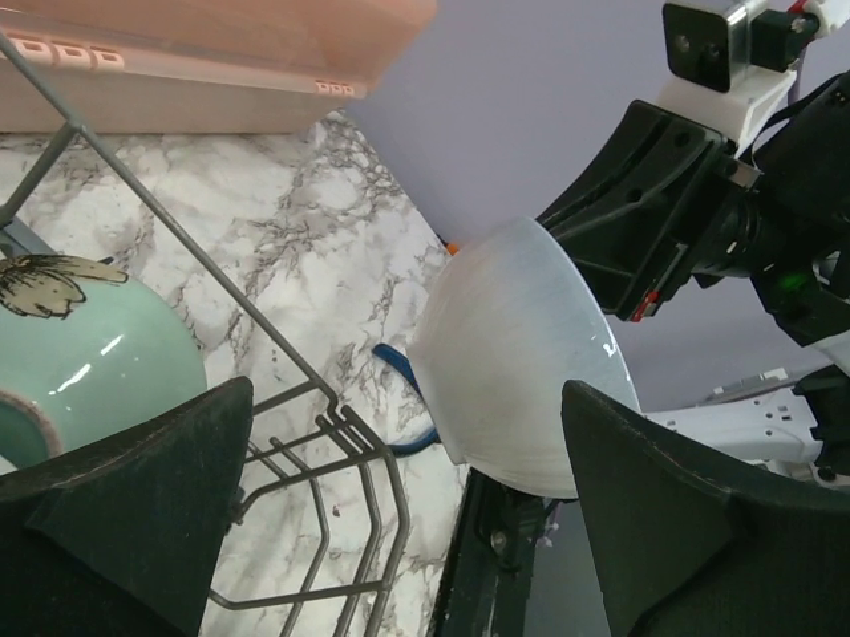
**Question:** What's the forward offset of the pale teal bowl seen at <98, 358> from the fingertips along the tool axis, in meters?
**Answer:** roughly 0.038m

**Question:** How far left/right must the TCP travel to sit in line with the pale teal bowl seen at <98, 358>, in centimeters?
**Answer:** left by 12.2cm

